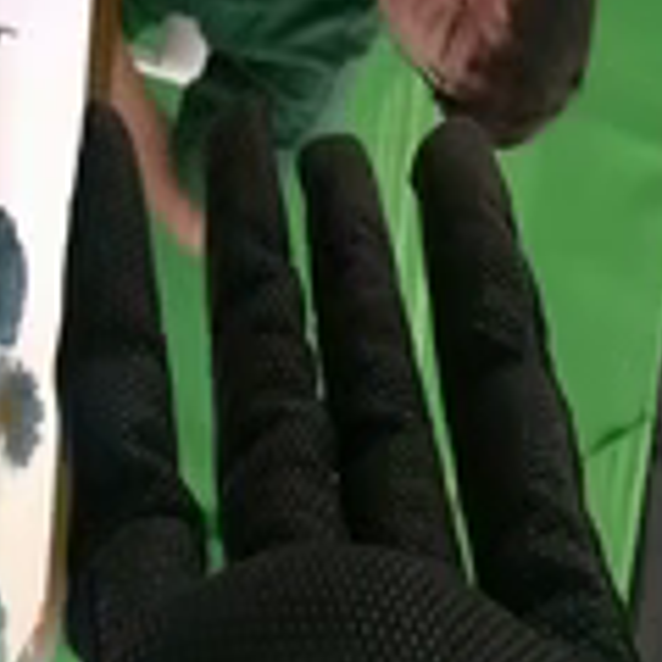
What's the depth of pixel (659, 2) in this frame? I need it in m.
1.33 meters.

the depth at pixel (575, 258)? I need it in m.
1.38 meters.

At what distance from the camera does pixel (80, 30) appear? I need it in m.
0.41 meters.

